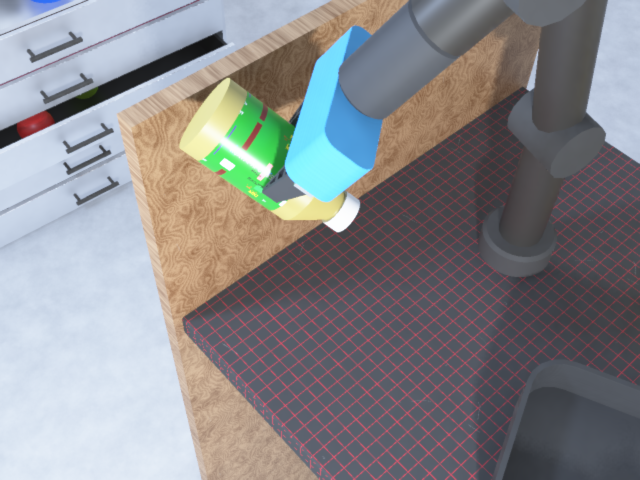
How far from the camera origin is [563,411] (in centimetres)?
78.1

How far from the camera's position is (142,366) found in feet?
5.731

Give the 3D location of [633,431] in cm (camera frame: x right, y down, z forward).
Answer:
(29.7, 18.2, 77.0)

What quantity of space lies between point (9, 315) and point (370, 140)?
1.503 metres

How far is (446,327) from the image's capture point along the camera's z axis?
0.840m

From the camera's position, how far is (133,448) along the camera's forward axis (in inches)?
64.26

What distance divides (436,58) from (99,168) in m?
1.590

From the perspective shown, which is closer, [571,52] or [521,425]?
[571,52]

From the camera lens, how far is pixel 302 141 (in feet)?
1.699

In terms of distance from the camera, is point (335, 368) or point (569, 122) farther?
point (335, 368)

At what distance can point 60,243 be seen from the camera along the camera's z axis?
194.5 cm

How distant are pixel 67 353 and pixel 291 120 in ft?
4.284

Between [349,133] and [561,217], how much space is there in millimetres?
499

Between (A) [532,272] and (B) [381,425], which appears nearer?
(B) [381,425]

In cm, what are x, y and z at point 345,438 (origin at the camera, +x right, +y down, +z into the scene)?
(2.4, 18.6, 76.2)

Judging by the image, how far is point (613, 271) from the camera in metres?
0.890

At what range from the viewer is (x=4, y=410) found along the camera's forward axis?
1.676 metres

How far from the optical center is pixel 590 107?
90.08 inches

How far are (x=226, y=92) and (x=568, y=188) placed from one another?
54.3 cm

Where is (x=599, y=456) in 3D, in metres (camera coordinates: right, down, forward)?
(0.259, 0.201, 0.754)

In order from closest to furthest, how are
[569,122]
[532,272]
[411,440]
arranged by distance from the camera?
[569,122] < [411,440] < [532,272]

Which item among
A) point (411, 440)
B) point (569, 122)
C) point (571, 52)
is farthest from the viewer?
point (411, 440)

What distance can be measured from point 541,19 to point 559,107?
26.2 cm
